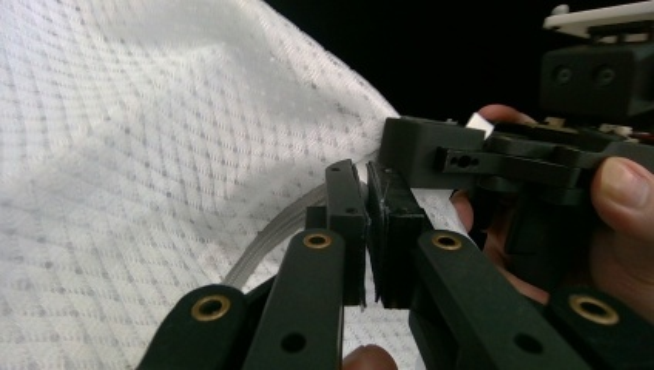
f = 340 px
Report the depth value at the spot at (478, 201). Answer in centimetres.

Roughly 16.2 centimetres.

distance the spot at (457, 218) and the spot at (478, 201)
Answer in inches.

Roughly 0.9 inches.

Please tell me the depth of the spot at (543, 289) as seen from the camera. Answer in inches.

Roughly 6.6 inches.

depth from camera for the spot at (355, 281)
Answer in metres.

Roughly 0.083 metres.

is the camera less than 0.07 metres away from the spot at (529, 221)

No.

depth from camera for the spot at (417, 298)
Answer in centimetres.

Roughly 7.7 centimetres.

